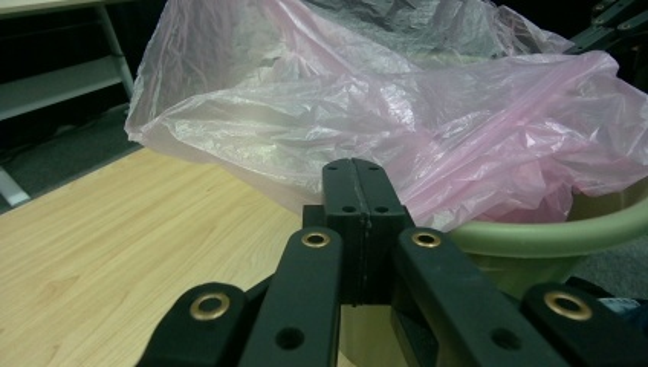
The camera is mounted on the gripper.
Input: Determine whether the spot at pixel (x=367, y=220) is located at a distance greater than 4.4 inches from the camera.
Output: no
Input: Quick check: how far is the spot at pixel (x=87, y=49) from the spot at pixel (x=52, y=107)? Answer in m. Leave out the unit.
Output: 0.40
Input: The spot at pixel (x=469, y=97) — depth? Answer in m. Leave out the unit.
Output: 0.18
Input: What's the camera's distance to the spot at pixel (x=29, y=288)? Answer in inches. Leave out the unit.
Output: 13
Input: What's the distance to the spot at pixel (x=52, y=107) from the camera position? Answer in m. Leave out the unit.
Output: 1.83
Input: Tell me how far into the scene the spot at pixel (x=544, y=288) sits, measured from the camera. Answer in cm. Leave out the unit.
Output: 6
